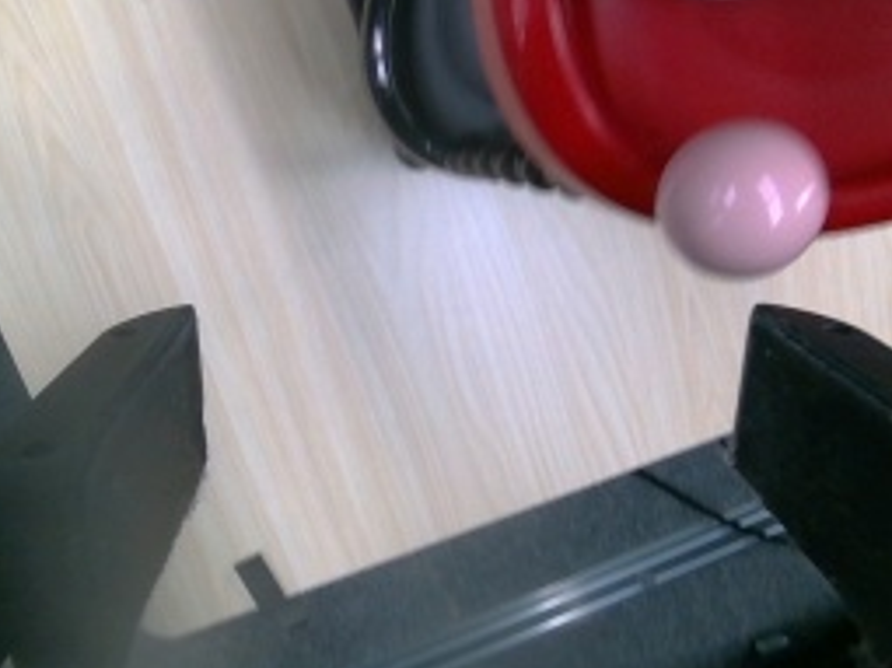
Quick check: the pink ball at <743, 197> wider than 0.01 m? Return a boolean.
True
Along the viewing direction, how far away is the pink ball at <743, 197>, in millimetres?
142 mm
